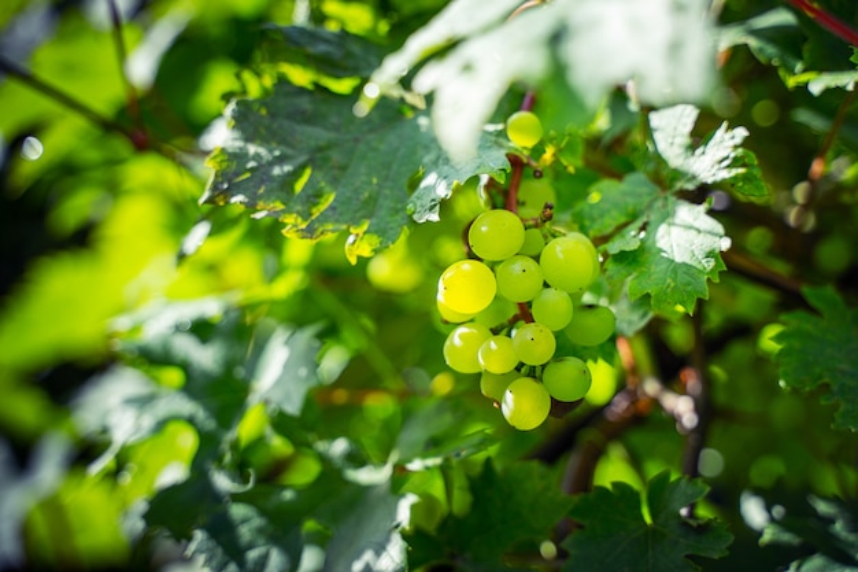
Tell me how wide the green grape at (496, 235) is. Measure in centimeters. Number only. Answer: 1.6
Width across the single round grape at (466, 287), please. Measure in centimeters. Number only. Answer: 1.7
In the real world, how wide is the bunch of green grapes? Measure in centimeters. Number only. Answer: 5.1
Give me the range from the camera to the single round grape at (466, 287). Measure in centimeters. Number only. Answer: 38.1
